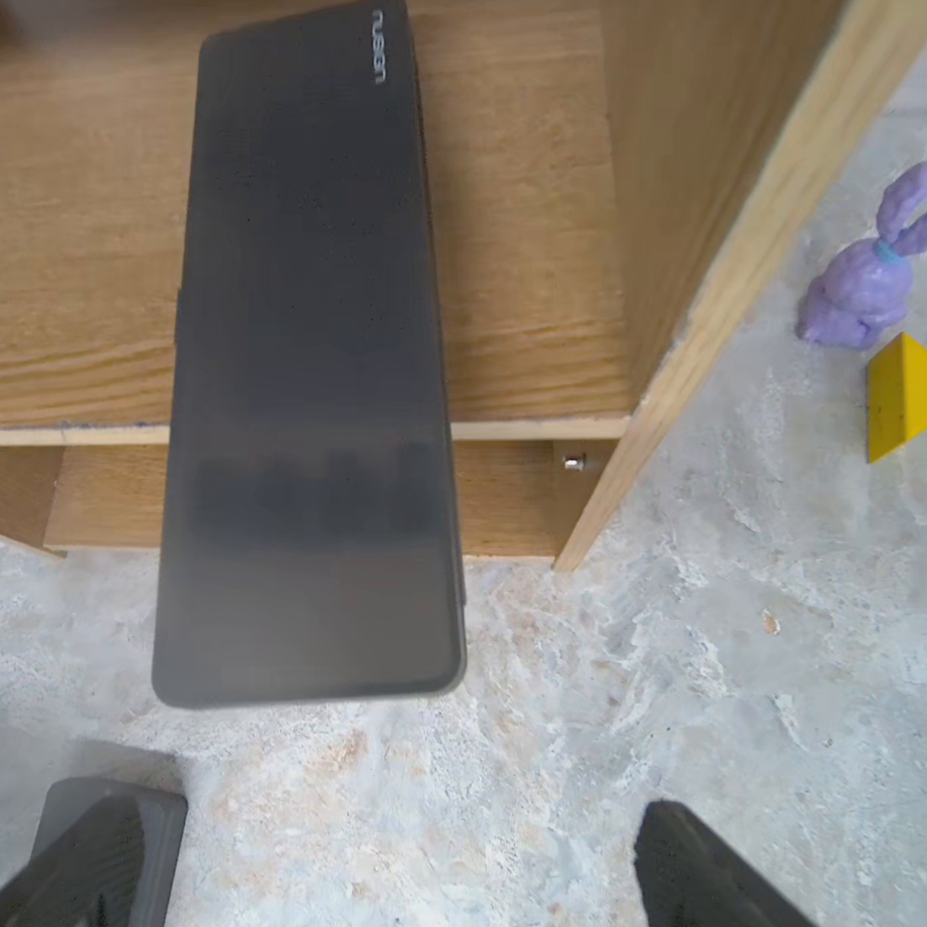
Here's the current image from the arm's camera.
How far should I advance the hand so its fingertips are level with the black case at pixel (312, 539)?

2.0 in from the fingertips.

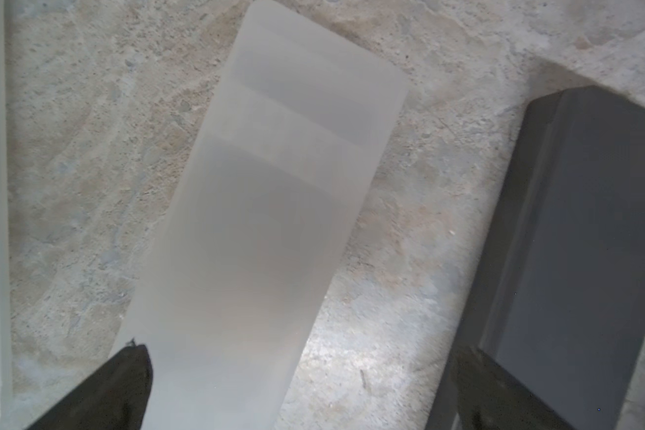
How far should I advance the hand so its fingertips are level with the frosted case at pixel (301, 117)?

2.1 in from the fingertips.

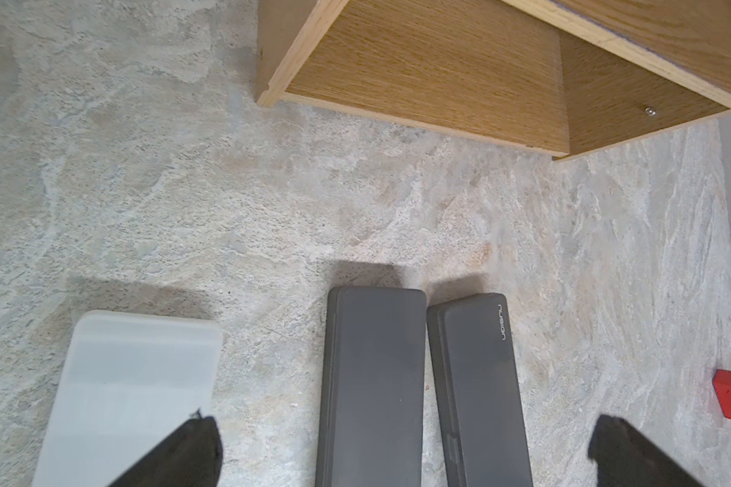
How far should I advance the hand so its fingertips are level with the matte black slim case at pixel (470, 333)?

6.6 in from the fingertips.

